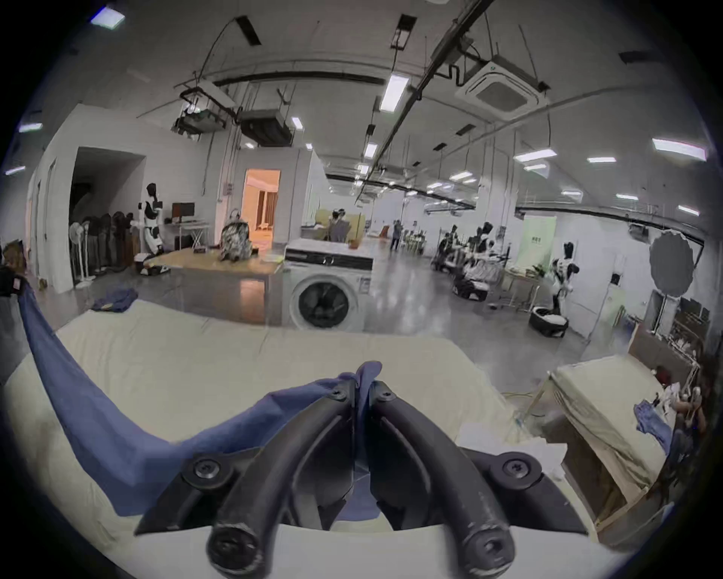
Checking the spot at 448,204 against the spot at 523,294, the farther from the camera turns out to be the spot at 448,204.
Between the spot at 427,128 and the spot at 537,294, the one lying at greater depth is the spot at 427,128.
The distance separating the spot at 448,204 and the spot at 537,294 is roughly 462 cm.
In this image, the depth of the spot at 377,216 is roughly 733 cm.
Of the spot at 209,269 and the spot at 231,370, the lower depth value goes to the spot at 231,370.
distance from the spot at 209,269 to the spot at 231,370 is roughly 76 cm
